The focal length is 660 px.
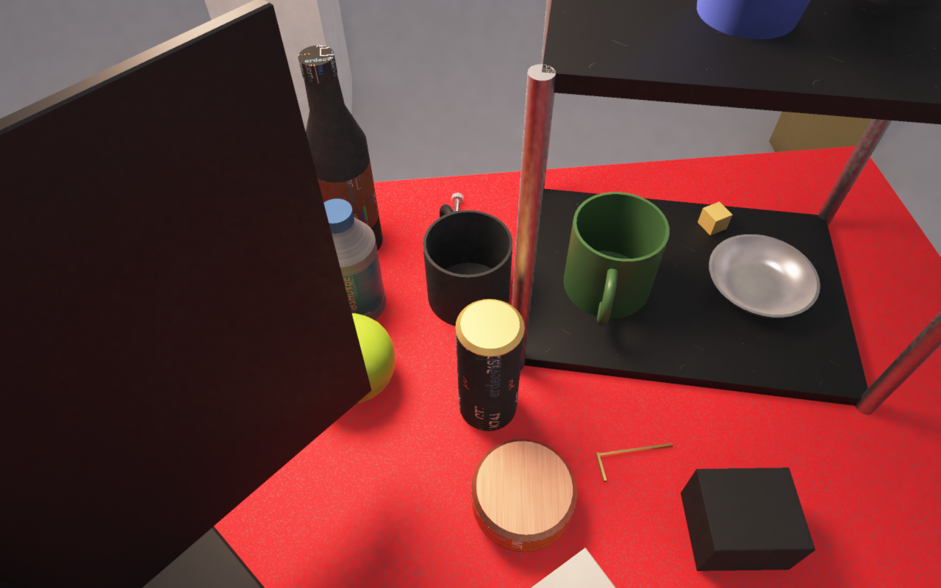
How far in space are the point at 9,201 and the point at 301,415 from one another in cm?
26.0

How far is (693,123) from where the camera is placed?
2306mm

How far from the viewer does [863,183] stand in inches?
31.05

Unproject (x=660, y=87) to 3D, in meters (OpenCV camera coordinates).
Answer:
(0.109, -0.119, 0.380)

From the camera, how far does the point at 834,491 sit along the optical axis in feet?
1.840

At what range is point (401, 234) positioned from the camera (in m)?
0.744

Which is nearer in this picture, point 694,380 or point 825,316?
point 694,380

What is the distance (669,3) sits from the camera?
0.428 metres

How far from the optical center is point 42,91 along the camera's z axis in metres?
2.449

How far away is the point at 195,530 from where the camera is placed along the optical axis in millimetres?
442

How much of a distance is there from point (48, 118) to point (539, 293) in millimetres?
499

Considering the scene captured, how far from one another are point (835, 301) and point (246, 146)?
0.599 meters

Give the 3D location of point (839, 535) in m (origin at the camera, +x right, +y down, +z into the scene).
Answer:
(0.300, 0.196, 0.539)

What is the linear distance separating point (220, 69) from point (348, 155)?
346 mm

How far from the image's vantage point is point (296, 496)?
56.2 cm

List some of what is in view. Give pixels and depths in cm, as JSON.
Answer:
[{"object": "bolt", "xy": [457, 201], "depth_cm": 76.2}, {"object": "hex key", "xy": [624, 452], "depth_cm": 58.0}]

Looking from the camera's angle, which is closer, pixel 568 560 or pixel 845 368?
pixel 568 560
